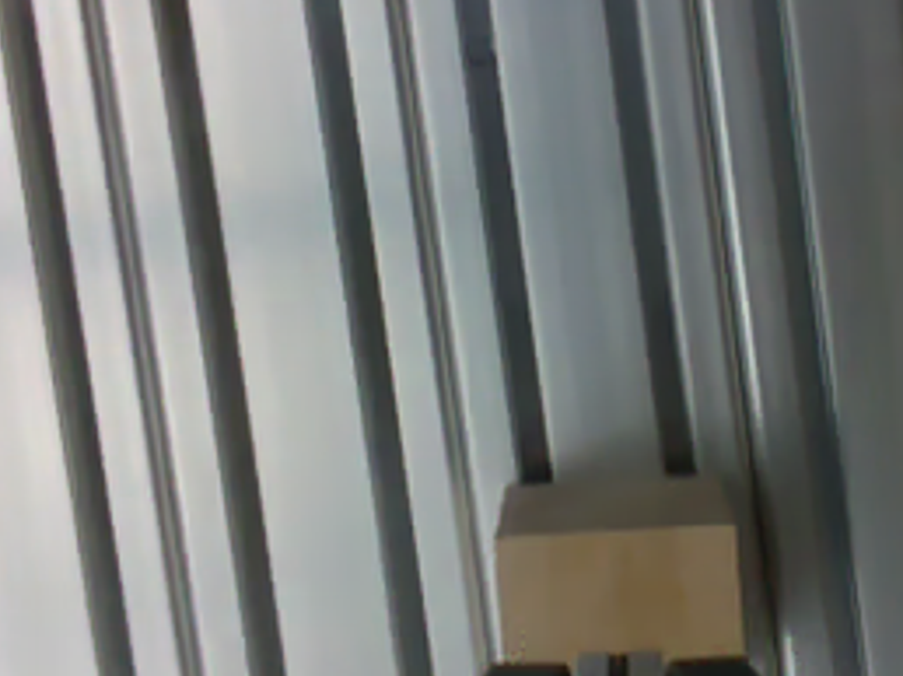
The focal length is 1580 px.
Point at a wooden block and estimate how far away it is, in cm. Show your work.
Position in the image: (617, 544)
Endpoints: (498, 571), (736, 565)
Apparent size = sqrt((736 - 498)^2 + (571 - 565)^2) = 238 px
Physical size: about 5.7 cm
Depth = focal length * physical size / apparent size = 1580 * 5.7 / 238 = 37.8 cm
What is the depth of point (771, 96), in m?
0.431
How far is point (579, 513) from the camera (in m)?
0.399
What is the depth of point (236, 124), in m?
0.426
